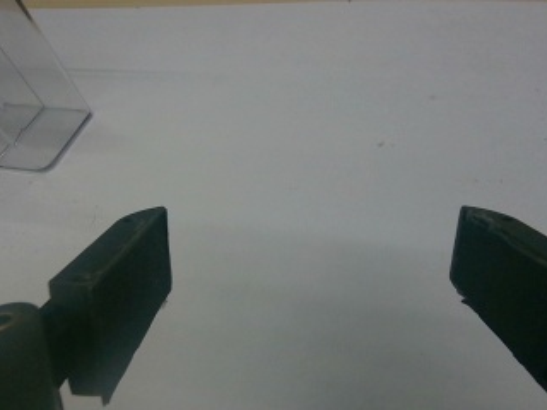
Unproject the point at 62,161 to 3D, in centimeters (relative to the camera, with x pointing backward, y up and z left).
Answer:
(-23.6, 2.8, 13.4)

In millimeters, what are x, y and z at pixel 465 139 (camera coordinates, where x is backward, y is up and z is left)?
(-202, 36, -106)

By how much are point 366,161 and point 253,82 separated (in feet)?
0.345

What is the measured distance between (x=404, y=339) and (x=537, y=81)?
18.5 cm

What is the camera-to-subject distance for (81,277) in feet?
0.211

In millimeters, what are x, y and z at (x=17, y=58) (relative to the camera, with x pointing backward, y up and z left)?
(-213, 84, 147)

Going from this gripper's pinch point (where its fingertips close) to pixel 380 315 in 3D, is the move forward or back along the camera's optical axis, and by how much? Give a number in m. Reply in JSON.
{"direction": "forward", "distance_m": 0.040}

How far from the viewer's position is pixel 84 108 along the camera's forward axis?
0.260 meters

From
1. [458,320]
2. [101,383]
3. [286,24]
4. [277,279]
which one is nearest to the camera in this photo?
[101,383]

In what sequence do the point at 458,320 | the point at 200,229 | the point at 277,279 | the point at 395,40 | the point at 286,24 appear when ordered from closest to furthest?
the point at 458,320
the point at 277,279
the point at 200,229
the point at 395,40
the point at 286,24

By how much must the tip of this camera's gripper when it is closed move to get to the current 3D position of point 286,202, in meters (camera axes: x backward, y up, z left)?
(-0.081, 0.008, 0.003)

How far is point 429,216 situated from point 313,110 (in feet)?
0.325

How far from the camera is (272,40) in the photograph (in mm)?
288

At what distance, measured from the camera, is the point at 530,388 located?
5.13 inches

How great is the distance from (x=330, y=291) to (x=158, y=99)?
184 millimetres

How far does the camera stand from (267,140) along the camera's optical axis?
8.75 inches

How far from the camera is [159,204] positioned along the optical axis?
205 mm

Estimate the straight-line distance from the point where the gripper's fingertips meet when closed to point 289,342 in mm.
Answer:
63

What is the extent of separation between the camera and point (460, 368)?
0.450 ft

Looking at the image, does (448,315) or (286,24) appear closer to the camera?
(448,315)

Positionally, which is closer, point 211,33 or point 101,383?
point 101,383

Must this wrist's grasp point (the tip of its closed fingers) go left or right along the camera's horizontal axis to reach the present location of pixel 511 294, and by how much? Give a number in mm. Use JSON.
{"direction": "right", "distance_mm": 40}

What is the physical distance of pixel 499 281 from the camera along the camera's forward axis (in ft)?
0.264

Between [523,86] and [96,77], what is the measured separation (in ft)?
0.982

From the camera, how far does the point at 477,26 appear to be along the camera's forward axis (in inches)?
10.39

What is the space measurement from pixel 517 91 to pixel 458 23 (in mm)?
83
